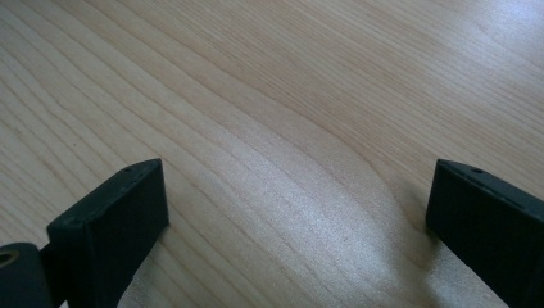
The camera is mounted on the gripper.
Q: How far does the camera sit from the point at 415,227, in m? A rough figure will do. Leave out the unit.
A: 0.09
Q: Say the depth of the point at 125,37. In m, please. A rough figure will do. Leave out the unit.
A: 0.13
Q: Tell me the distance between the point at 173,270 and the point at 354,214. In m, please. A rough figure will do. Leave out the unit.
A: 0.06
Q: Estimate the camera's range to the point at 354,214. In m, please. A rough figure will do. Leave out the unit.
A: 0.10
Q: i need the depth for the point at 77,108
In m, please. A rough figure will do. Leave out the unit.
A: 0.12
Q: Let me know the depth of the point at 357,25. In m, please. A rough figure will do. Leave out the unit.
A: 0.13
